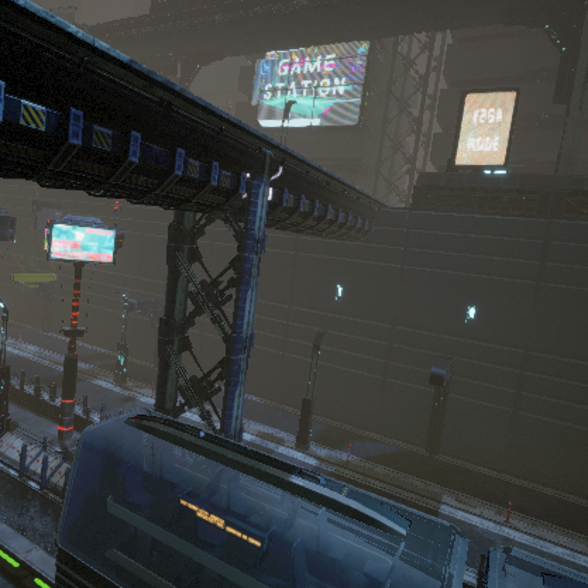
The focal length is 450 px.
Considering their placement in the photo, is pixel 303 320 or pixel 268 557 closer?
pixel 268 557

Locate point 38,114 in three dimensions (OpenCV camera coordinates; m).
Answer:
(-3.87, -2.71, 6.35)

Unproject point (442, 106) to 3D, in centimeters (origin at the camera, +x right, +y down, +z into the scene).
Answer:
(1021, -1330, 3315)

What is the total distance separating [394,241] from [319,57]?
2045cm

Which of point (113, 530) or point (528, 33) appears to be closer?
point (113, 530)

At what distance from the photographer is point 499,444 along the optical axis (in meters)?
22.9

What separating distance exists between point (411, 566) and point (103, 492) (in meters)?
9.30

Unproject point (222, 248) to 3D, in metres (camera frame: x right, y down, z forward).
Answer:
(-4.73, -2.91, 28.43)

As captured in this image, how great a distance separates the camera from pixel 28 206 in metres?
36.1

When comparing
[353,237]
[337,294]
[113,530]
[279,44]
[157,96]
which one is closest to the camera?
[157,96]

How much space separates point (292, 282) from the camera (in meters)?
26.9

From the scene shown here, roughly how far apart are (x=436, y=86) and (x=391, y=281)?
854 inches

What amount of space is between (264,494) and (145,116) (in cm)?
1308

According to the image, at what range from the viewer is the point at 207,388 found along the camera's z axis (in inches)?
573

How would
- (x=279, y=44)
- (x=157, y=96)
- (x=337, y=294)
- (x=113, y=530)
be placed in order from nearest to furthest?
(x=157, y=96)
(x=113, y=530)
(x=337, y=294)
(x=279, y=44)

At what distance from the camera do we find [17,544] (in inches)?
501

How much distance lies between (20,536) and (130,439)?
580 centimetres

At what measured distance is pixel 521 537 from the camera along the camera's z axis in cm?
1754

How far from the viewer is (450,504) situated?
62.4 feet

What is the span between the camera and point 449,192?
77.1 ft

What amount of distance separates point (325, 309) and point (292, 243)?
14.0 feet

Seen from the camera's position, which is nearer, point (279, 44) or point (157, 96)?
point (157, 96)

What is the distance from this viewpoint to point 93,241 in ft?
55.9
